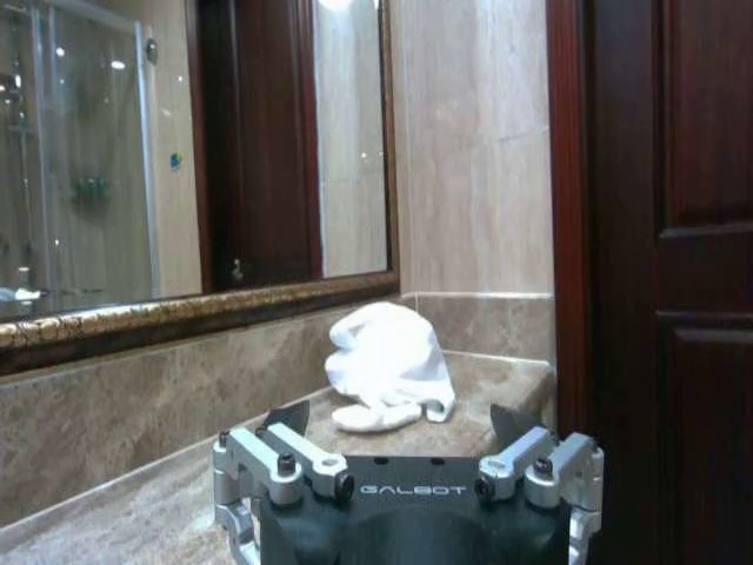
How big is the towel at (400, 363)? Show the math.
True size ≈ 21.9 cm
Edge pixels: (327, 374), (442, 357)
Apparent size = √((442 - 327)² + (374 - 357)²) = 116 px
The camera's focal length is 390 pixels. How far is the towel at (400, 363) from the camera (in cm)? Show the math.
Distance from the camera = focal length · true size / apparent size = 390 · 21.9 / 116 = 73.6 cm
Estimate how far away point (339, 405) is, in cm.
70.8
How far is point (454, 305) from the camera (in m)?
1.006
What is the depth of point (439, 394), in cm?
65.8
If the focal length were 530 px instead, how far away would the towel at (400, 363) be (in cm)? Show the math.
Distance from the camera = focal length · true size / apparent size = 530 · 21.9 / 116 = 100.1 cm
